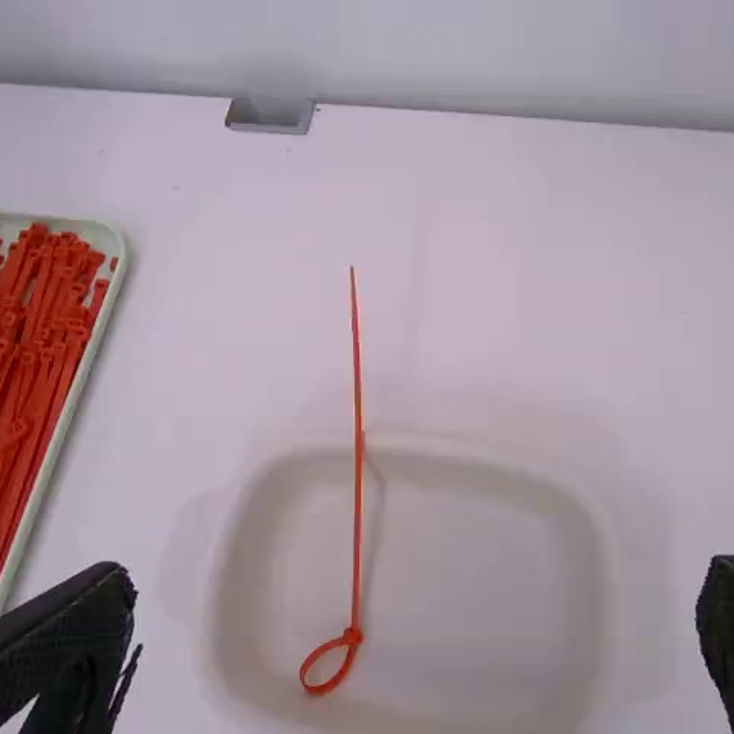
**If I push the white dish located at [597, 520] from its right side, will it move away from the centre or toward the centre of the photo?**
toward the centre

**If only the left half of the picture were kept, would the part of the white dish located at [597, 520] be cropped out?**
yes

